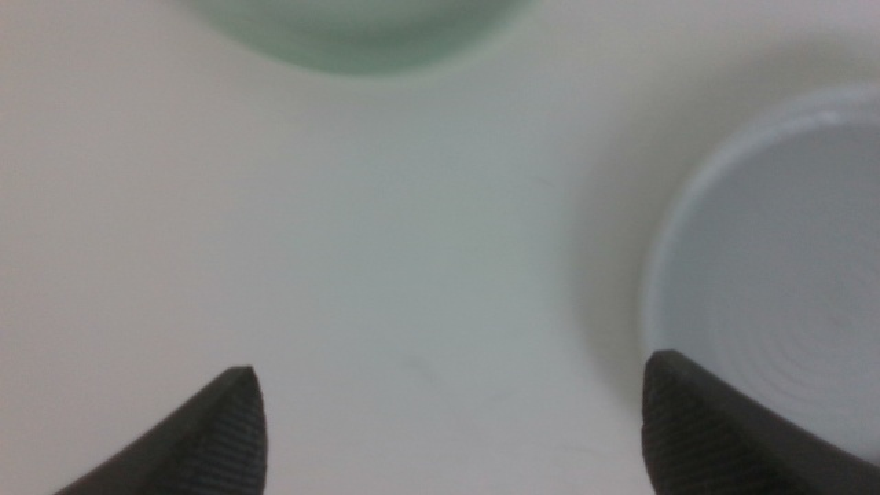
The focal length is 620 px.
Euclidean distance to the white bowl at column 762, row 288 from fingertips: 0.20 meters
